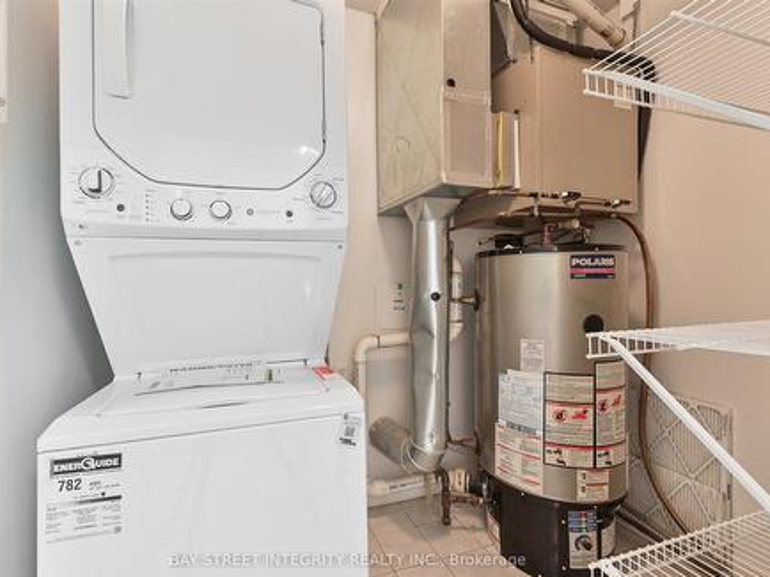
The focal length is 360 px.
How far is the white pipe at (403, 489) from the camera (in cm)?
164.9
